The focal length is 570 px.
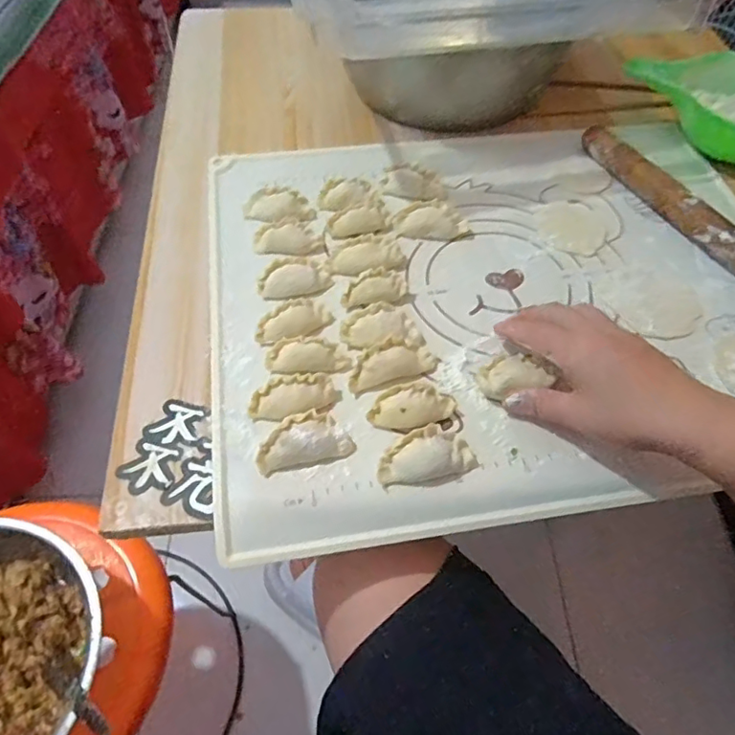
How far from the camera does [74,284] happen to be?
99.1 centimetres

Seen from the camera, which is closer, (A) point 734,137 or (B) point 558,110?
(A) point 734,137

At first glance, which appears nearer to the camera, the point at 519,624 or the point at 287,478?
the point at 287,478

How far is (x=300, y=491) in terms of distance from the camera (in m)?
0.37

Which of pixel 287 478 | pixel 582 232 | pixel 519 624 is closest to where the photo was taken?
pixel 287 478

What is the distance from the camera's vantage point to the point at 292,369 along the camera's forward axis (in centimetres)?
41.2

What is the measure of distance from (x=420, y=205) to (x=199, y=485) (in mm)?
305

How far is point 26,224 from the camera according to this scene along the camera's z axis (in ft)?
2.84

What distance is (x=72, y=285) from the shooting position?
988 millimetres

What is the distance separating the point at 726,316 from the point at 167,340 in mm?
448

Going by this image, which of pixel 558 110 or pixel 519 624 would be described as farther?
pixel 558 110

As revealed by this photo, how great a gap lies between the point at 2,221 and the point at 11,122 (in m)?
0.16

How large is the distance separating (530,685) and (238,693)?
519mm

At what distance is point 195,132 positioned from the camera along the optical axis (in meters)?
0.59

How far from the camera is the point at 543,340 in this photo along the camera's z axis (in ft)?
1.24

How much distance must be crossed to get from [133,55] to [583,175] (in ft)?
3.74

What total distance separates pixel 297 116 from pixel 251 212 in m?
0.17

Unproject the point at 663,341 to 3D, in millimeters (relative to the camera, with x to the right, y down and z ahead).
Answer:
(236, -21, 450)

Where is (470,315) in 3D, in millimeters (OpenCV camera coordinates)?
(83, -42, 456)

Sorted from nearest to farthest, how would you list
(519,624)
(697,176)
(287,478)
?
1. (287,478)
2. (519,624)
3. (697,176)

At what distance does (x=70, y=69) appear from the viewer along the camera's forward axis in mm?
1027

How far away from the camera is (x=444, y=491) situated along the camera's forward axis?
0.37m

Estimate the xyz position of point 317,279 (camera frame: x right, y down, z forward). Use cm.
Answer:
(-4.1, -7.1, 45.9)
